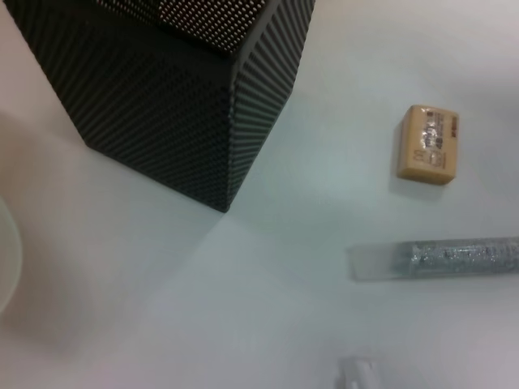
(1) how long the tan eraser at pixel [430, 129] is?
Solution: Approximately 33 millimetres.
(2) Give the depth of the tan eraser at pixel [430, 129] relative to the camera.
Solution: That's 220 millimetres.
